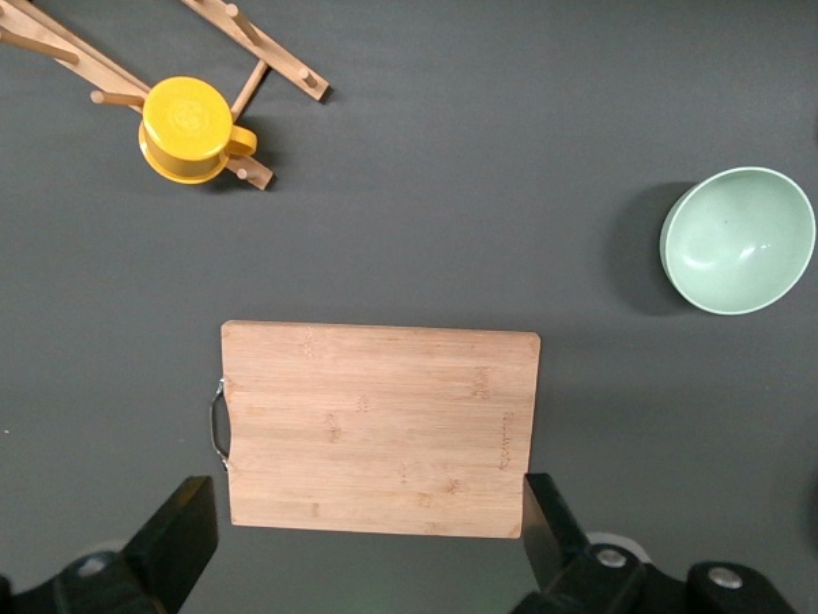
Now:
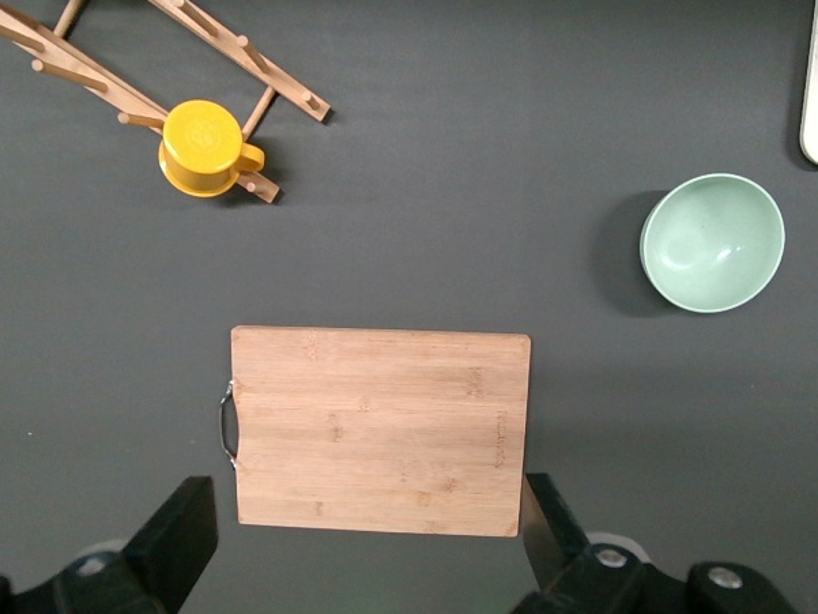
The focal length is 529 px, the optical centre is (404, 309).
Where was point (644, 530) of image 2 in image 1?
[649, 531]
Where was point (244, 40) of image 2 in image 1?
[233, 9]
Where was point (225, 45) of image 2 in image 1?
[211, 13]
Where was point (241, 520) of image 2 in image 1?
[234, 521]
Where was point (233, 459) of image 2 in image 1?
[225, 459]
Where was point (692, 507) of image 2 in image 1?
[699, 508]
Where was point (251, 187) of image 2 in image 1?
[242, 173]
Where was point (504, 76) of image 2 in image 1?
[519, 54]
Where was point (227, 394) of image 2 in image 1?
[218, 392]
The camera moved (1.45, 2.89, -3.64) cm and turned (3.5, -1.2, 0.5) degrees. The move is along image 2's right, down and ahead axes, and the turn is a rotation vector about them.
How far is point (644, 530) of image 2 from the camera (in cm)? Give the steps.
In image 1: (649, 531)
Lens distortion: small
With the camera's turn undone = (649, 531) rotated by (-3.5, 1.2, -0.5) degrees = (672, 570)
Shift in y = 570 - 530 = 40 px
Pixels from centre = 570 - 309 = 261 px
Depth = (focal length * move down - pixels from centre * move ahead) / shift = (529 * 2.89 - 261 * (-3.64)) / 40 = (1528.81 - (-950.04)) / 40 = 2478.85 / 40 = 62.0 cm
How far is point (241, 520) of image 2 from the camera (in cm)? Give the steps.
In image 1: (234, 521)
Lens distortion: small
With the camera's turn undone = (234, 521) rotated by (-3.5, 1.2, -0.5) degrees = (244, 559)
Shift in y = 559 - 520 = 39 px
Pixels from centre = 559 - 309 = 250 px
Depth = (focal length * move down - pixels from centre * move ahead) / shift = (529 * 2.89 - 250 * (-3.64)) / 39 = (1528.81 - (-910)) / 39 = 2438.81 / 39 = 62.5 cm
